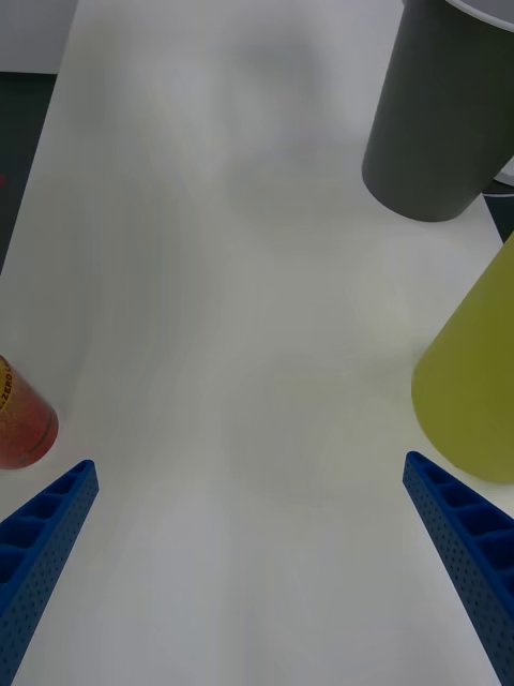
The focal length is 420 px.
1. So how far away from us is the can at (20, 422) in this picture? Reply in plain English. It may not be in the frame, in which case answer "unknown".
31.1 centimetres, roughly.
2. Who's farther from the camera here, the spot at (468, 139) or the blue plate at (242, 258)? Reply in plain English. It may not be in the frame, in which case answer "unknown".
unknown
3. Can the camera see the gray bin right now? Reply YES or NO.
YES
